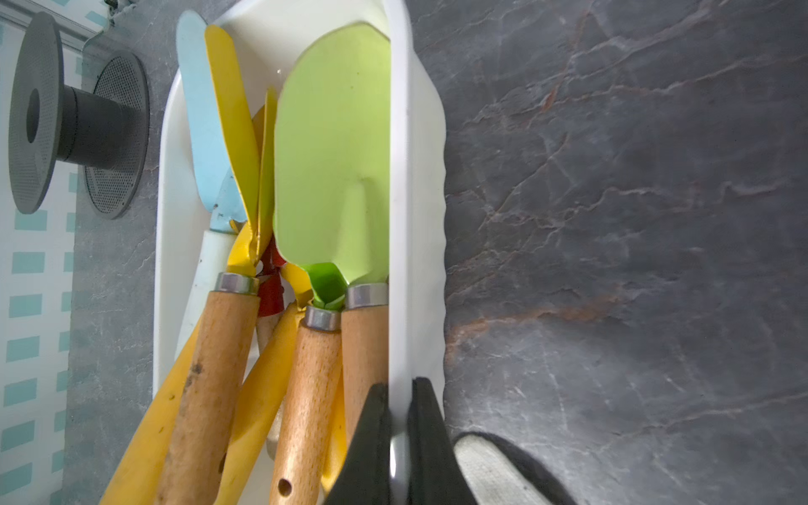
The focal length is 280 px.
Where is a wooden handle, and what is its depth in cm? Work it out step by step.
Pixel: (195, 460)
Edges: (182, 394), (234, 406)
Apparent size = √((234 - 182)² + (406 - 394)²) = 53 px
Physical size ≈ 2.2 cm
Distance = focal length × physical size / apparent size = 280 × 2.2 / 53 = 11.6 cm
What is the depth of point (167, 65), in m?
0.301
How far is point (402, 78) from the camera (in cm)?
8.5
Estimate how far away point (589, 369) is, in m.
0.119
